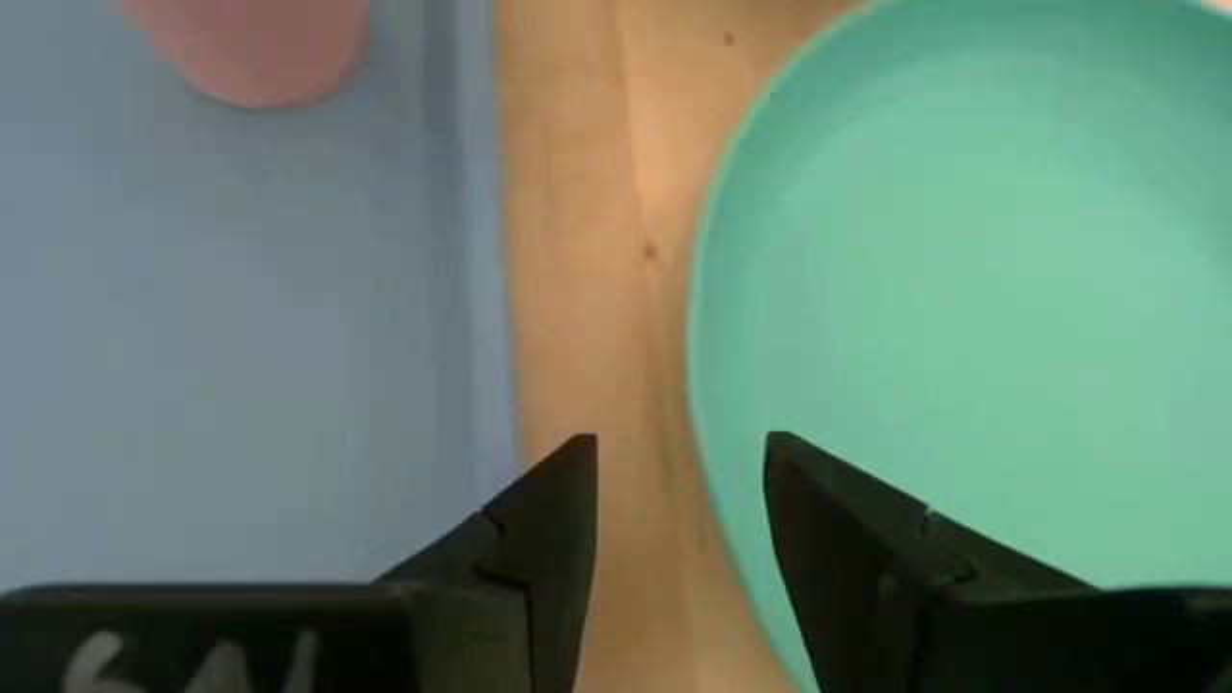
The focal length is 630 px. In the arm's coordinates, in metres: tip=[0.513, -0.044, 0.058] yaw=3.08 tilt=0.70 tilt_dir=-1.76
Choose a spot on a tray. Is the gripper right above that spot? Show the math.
Tray: pixel (258, 378)
Spot straight below the gripper: (635, 494)
Gap right in the picture ~ -0.099 m
Gap up in the picture ~ 0.027 m
Picture right, in the arm's axes = (cos(yaw), sin(yaw)) = (cos(3.08), sin(3.08)) = (-0.998, 0.062)
Picture up, in the arm's axes = (-sin(yaw), cos(yaw)) = (-0.062, -0.998)
Move = gap right * picture right + gap up * picture up = -0.099 * (-0.998, 0.062) + 0.027 * (-0.062, -0.998) = (0.097, -0.033) m
Target = tip + move = (0.513, -0.044) + (0.097, -0.033) = (0.610, -0.077) m
Length of the move = sqrt(0.097**2 + (-0.033)**2) = 0.102 m
Lined up (within 0.02 m)? 0.102 >= 0.02, so no
